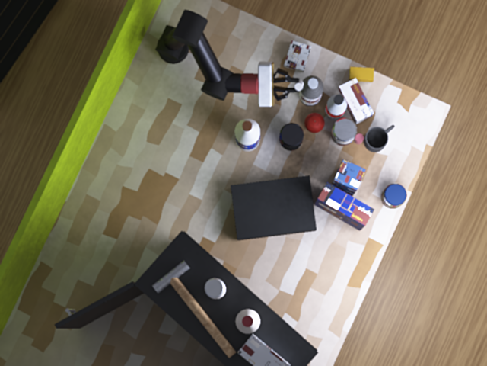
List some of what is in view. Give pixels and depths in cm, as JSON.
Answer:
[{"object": "box", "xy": [355, 101], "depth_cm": 432.3}, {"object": "mug", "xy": [377, 139], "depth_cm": 438.1}]

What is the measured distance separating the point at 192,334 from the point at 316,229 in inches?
26.15

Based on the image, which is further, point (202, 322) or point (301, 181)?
point (301, 181)

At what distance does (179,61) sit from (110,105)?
10.14 inches

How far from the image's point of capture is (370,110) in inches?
170.05

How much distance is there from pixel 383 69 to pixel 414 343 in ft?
3.32

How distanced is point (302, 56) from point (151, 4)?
504mm

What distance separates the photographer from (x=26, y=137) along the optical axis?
513.7 centimetres

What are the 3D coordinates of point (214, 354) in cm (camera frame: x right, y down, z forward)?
(-7.8, 46.9, 380.3)

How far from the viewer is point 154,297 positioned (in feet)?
12.53

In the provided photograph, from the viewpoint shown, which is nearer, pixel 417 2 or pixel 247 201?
pixel 247 201

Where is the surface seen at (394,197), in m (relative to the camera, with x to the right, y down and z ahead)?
(0.463, 0.045, 4.263)

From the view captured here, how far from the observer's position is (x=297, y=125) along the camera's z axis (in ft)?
14.05

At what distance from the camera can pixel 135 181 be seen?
437.7cm

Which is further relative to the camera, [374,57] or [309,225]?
[374,57]

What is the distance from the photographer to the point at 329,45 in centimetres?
516.5

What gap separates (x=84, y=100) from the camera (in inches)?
156.64

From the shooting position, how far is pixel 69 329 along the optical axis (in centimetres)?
433.0
